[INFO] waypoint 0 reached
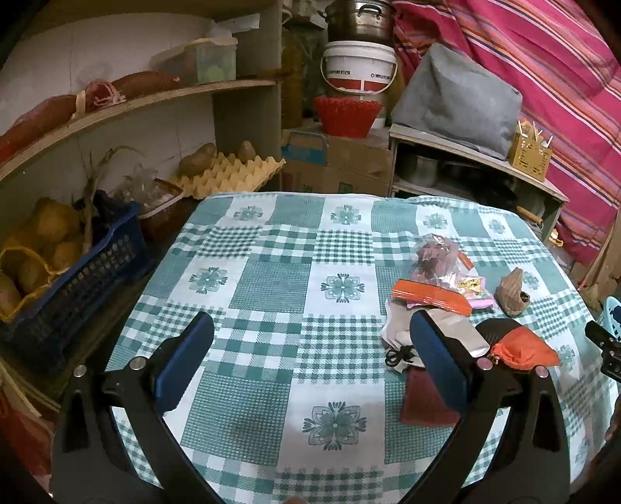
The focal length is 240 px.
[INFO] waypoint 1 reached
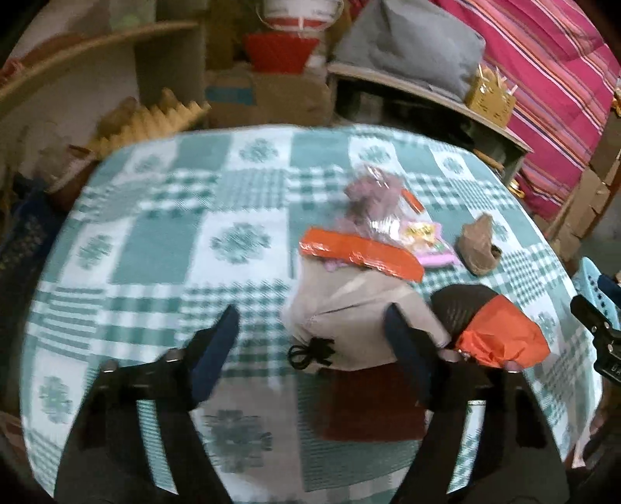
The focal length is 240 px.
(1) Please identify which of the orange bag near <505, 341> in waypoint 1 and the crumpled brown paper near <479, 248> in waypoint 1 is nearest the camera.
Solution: orange bag
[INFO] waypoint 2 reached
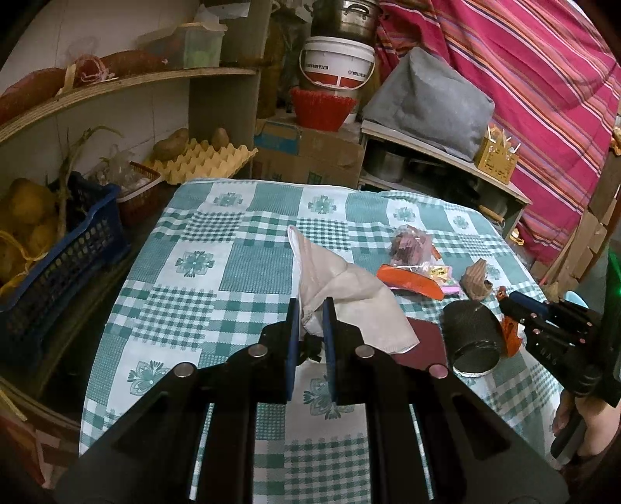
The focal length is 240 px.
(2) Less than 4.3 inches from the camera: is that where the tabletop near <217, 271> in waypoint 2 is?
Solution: No
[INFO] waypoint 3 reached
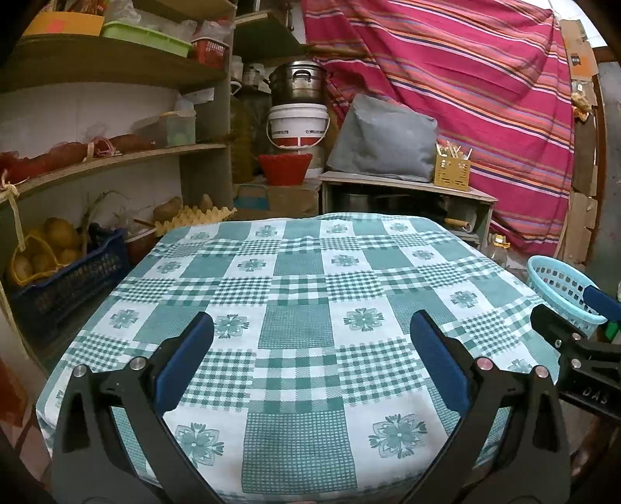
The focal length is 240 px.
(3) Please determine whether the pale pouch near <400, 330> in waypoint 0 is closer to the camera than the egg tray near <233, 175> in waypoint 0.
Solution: Yes
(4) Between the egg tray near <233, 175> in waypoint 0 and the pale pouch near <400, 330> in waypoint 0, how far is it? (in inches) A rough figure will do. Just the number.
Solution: 23
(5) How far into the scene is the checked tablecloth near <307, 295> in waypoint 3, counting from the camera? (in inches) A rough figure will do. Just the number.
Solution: 12
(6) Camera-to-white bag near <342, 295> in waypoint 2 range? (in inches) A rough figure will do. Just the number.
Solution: 5
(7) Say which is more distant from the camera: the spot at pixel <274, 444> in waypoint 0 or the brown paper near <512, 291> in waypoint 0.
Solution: brown paper near <512, 291> in waypoint 0
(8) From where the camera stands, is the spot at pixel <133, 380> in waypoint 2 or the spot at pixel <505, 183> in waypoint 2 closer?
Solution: spot at pixel <133, 380> in waypoint 2
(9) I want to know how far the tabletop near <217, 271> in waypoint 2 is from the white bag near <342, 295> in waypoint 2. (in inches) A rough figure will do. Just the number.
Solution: 7
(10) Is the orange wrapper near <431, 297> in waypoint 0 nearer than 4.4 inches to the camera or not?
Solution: No
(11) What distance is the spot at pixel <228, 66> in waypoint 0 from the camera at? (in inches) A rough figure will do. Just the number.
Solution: 18
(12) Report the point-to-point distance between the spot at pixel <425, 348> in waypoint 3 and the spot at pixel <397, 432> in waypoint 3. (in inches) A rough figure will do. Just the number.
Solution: 4
